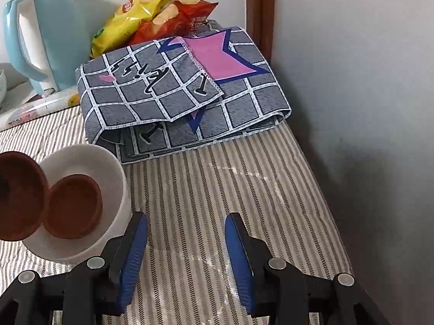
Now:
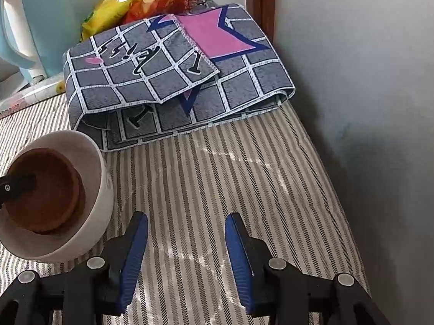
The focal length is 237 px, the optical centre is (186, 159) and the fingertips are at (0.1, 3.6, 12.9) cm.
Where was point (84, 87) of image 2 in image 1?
[101, 104]
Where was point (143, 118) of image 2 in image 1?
[154, 134]
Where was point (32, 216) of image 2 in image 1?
[60, 223]
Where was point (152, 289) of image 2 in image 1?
[165, 287]
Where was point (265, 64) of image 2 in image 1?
[265, 88]
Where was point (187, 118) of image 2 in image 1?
[194, 136]
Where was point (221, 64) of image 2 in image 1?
[225, 86]
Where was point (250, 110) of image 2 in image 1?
[250, 128]
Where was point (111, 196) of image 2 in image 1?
[130, 204]
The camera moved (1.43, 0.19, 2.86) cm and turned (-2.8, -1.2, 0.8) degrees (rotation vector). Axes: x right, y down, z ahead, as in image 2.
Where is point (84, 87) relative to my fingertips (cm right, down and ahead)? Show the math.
Match in image 1: (101, 104)
Lens distortion: too large to triangulate
Depth ≈ 22.7 cm
Right of the camera ≈ -10.8 cm
Down from the camera ≈ -7.6 cm
From the fingertips = (right, down, depth) − fingertips = (-10.8, -7.6, 22.7) − (0.1, 3.6, 12.9) = (-10.9, -11.2, 9.8) cm
Between the fingers? no
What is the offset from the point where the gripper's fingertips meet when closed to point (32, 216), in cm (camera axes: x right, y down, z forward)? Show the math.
Match in image 1: (60, 223)
Lens distortion: too large to triangulate
Depth ≈ 16.6 cm
Right of the camera ≈ -13.0 cm
Down from the camera ≈ 4.9 cm
From the fingertips = (right, down, depth) − fingertips = (-13.0, 4.9, 16.6) − (0.1, 3.6, 12.9) = (-13.1, 1.3, 3.7) cm
Between the fingers? no
